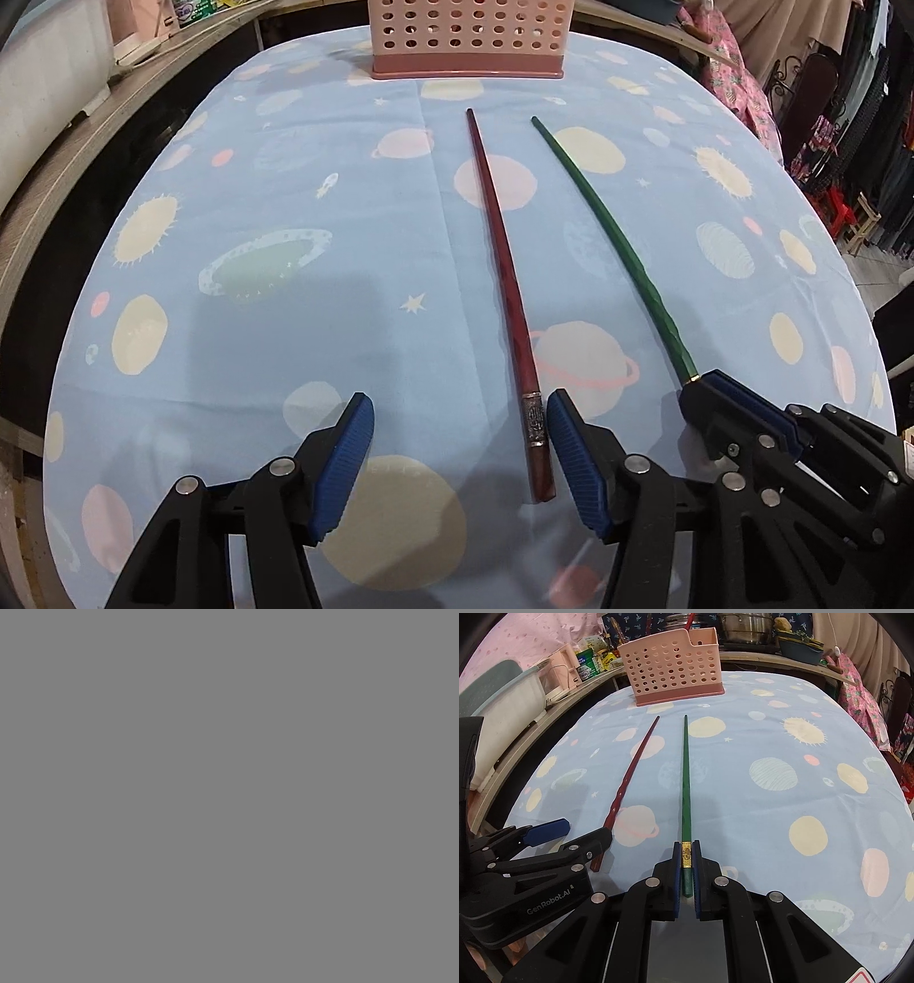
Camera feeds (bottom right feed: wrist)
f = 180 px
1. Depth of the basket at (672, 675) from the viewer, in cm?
The distance between the lens and the basket at (672, 675) is 26.6 centimeters.
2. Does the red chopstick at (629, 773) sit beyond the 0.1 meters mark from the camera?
yes
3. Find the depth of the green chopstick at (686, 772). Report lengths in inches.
In camera coordinates, the green chopstick at (686, 772) has a depth of 6.8 inches.
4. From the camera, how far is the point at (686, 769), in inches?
The point at (686, 769) lies at roughly 6.9 inches from the camera.
